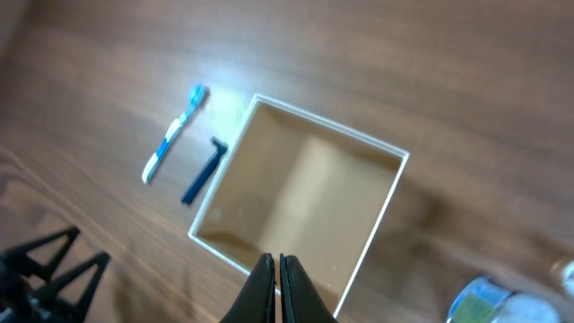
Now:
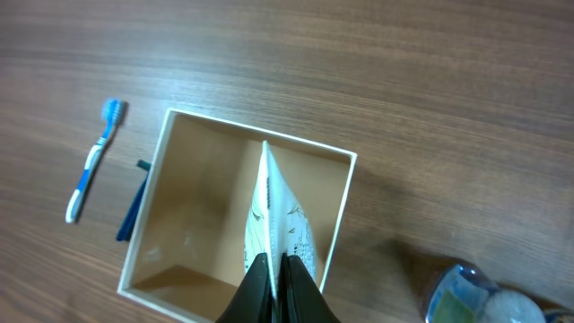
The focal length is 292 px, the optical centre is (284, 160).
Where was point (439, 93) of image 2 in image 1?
[488, 120]
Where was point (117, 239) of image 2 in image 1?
[181, 201]
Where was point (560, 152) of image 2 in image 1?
out of view
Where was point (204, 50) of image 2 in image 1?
[282, 55]
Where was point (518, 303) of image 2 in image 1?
[535, 306]
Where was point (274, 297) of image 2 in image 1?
on the gripper
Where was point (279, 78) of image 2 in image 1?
[343, 87]
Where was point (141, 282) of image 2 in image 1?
[204, 234]
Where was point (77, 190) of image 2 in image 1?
[155, 156]
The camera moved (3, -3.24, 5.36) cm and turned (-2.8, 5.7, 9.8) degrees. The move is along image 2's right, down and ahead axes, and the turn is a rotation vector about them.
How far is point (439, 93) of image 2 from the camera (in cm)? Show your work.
Same point in image 1: (488, 120)
Lens distortion: small
With the camera's turn undone = (488, 120) rotated by (2.8, -5.7, -9.8) degrees = (439, 78)
Shift in y = 78 - 93 = -15 px
Pixels from centre = 78 - 160 = -82 px
Depth = (focal length × move down - pixels from centre × move ahead) / shift = (292 × (-3.24) - (-82) × 5.36) / (-15) = (-946.08 - (-439.52)) / (-15) = -506.56 / (-15) = 33.8 cm
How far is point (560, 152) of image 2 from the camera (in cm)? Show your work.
Same point in image 1: out of view, so can't triangulate
Estimated depth ≈ 30.4 cm
